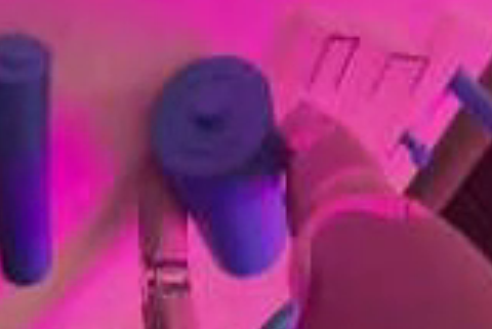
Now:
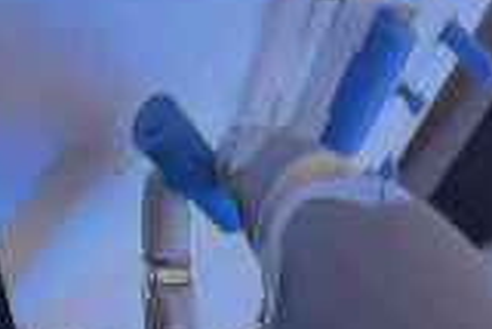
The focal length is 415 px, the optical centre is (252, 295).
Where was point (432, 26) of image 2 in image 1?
[440, 73]
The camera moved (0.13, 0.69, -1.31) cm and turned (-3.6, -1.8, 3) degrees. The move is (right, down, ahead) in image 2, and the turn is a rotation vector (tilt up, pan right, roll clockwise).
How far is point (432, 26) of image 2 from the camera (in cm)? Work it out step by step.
Match in image 1: (440, 73)
Lens distortion: too large to triangulate
Depth ≈ 23.4 cm
